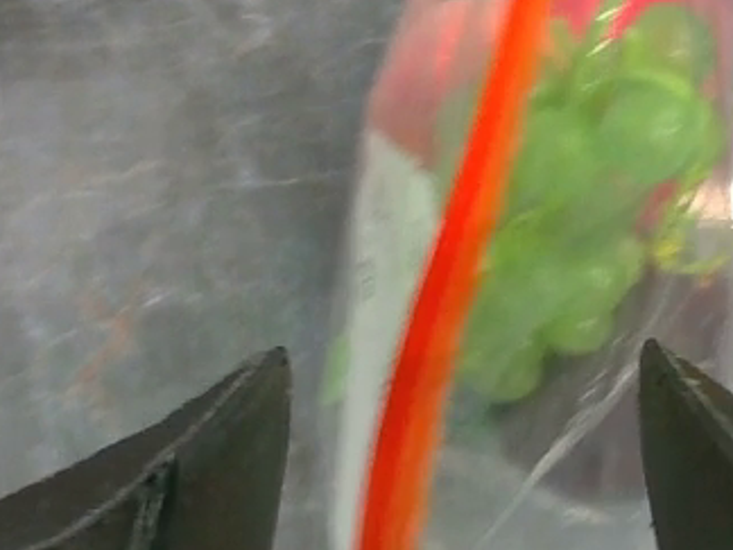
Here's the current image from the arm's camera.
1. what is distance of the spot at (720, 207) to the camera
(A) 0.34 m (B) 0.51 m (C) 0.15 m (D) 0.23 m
A
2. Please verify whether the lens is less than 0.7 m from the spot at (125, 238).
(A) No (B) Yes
B
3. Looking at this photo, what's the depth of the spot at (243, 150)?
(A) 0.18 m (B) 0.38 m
B
